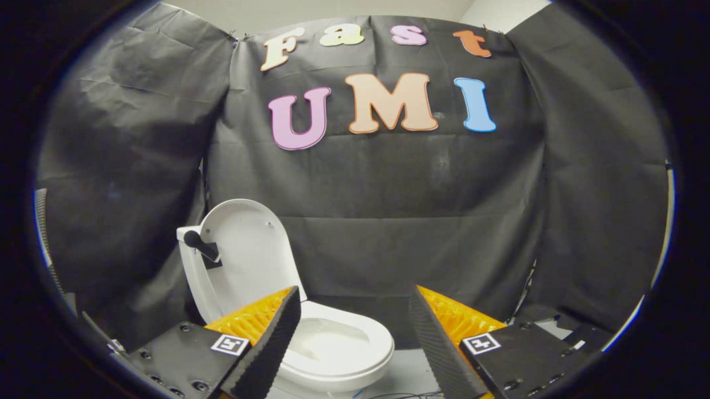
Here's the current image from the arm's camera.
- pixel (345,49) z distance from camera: 29.9 in
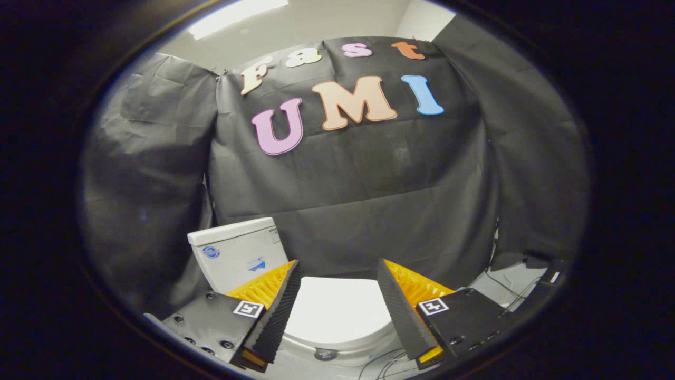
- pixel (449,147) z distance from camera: 25.0 in
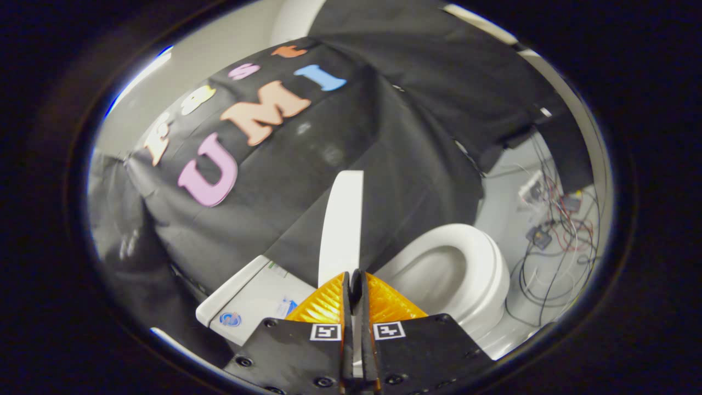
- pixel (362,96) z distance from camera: 28.2 in
